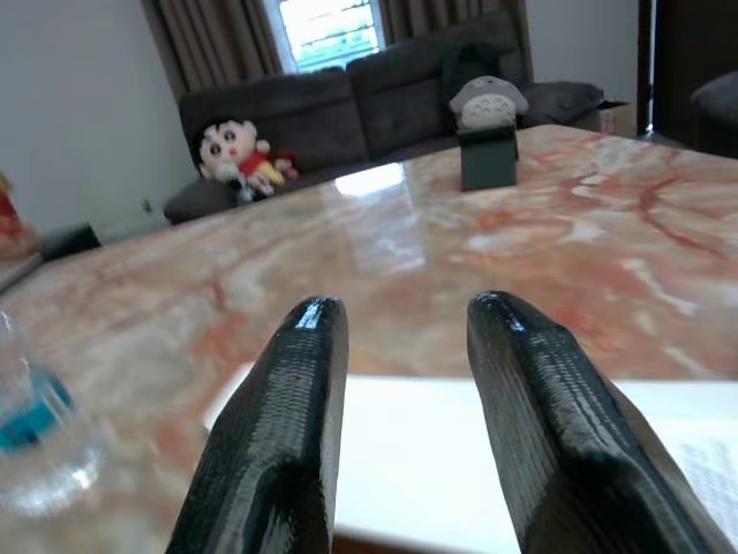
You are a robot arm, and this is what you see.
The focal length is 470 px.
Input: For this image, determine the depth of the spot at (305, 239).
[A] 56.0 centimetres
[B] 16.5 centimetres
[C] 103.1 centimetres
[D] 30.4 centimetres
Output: A
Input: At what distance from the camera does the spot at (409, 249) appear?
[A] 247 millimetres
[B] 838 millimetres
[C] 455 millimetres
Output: C
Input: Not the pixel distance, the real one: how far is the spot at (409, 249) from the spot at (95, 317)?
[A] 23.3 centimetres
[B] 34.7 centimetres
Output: B
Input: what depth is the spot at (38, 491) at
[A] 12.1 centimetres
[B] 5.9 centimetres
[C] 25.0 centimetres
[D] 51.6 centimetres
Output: C
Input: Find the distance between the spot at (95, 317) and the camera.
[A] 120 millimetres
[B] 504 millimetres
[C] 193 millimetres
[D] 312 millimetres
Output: B
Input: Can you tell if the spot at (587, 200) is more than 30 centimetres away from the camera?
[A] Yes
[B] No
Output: A
